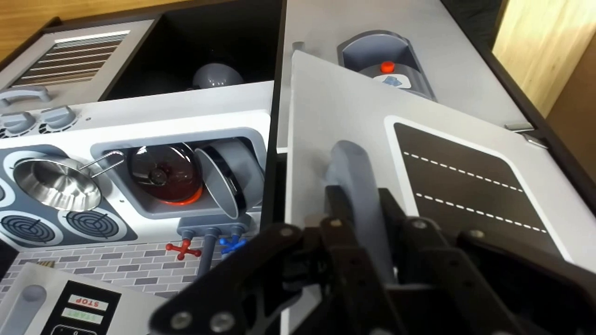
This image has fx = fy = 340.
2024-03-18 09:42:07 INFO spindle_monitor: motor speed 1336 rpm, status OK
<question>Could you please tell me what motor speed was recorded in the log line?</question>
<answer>1336 rpm</answer>
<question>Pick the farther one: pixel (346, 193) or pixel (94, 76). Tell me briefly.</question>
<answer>Pixel (94, 76), it's more distant.</answer>
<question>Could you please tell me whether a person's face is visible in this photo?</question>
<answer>No, there isn't one.</answer>
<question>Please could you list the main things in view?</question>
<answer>A black gripper, a pale door with a grey handle, a stove top with coil-style burners, a shiny metal pan, other cookware, a grey tap with red and blue handles, and a recessed dispenser with a red knob.</answer>
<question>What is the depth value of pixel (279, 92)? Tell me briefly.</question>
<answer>472mm, roughly.</answer>
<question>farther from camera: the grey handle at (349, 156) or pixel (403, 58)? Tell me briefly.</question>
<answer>Pixel (403, 58), it's more distant.</answer>
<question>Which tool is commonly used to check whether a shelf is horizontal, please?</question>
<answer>A spirit level</answer>
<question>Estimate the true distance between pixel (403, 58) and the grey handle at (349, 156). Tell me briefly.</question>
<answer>About 399mm, straight-line.</answer>
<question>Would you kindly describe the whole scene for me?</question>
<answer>The photo shows what looks like a toy kitchen seen at a tilt, with pale panels, grey fittings and brick-patterned parts. Some cookware sits on and near the stove area at the left. In the foreground, a black gripper is at the grey handle of a pale door with a dark panel.</answer>
